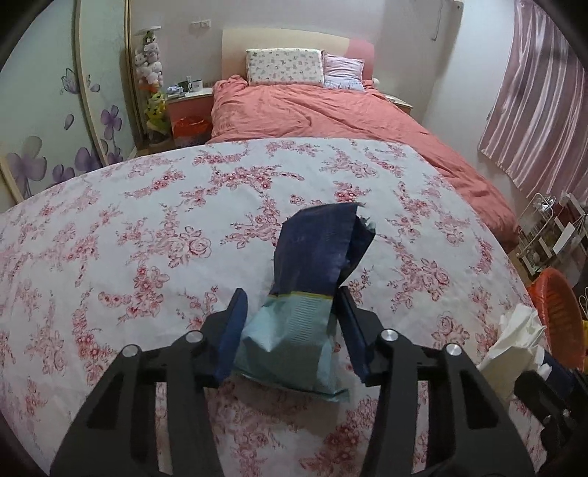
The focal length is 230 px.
What's the distance from my viewpoint to pixel x=146, y=304?
(A) 17.7 inches (B) 9.2 inches (C) 4.8 inches
(C) 4.8 inches
Pixel x=260, y=105 vs pixel x=211, y=324: is the first one nearer the camera?
(A) No (B) Yes
(A) No
What's the camera's distance to the floral tablecloth at x=147, y=239?
(A) 6.1 inches (B) 8.9 inches
(A) 6.1 inches
camera distance: pixel x=149, y=341 less than the salmon duvet at x=323, y=114?
(A) No (B) Yes
(B) Yes
How far off is pixel x=423, y=107 from whoever took this picture?
(A) 88.8 inches (B) 23.8 inches (C) 45.9 inches
(A) 88.8 inches
